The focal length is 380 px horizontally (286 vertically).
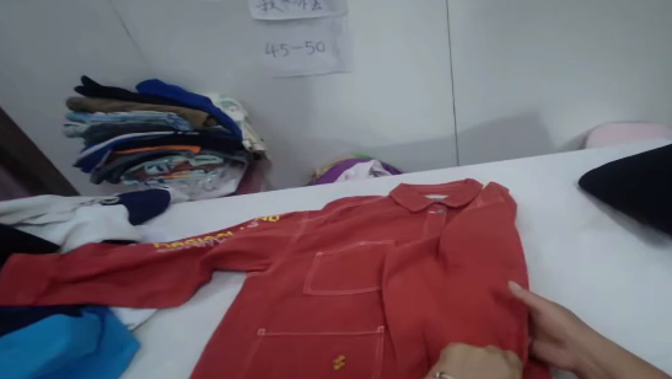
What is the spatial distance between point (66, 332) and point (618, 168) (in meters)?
0.966

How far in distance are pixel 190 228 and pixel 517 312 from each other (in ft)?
2.229

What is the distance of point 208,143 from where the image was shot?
4.115ft

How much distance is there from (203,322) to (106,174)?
918 millimetres

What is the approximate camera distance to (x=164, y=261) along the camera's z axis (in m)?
0.682

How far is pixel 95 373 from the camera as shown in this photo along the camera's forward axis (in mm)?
533

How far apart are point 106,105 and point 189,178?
0.333m

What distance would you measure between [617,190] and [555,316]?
18.72 inches

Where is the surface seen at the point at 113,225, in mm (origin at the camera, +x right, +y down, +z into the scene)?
(-387, 89, 762)

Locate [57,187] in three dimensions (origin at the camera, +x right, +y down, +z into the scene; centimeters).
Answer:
(-117.2, 0.3, 190.9)

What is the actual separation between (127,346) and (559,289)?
24.57 inches

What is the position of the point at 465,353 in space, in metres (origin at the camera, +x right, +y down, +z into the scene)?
(0.117, 0.198, 0.318)

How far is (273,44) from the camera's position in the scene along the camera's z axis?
54.72 inches

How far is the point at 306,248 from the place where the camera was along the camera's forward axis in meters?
0.702

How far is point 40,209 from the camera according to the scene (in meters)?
0.773

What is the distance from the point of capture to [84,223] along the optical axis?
74.4 cm

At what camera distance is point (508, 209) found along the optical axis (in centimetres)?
62.7

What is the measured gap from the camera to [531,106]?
4.895 ft
